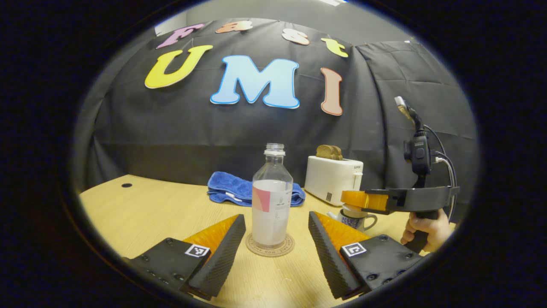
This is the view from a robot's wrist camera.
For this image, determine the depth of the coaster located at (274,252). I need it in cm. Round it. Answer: 19
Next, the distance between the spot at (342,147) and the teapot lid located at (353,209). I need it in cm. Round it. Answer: 49
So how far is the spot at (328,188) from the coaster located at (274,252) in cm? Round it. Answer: 32
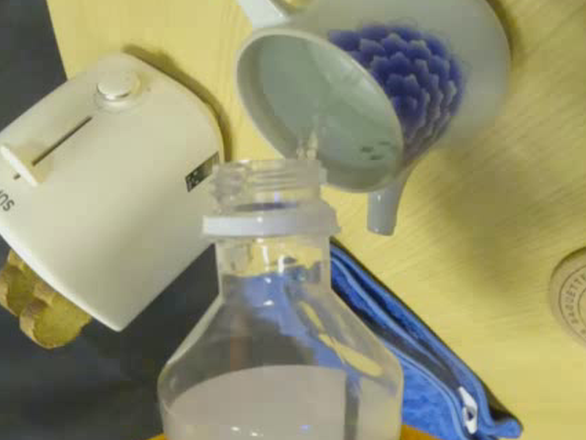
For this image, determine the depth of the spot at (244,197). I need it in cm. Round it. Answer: 10
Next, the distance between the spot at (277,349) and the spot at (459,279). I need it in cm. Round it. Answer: 19
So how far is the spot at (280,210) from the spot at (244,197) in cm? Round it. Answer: 1
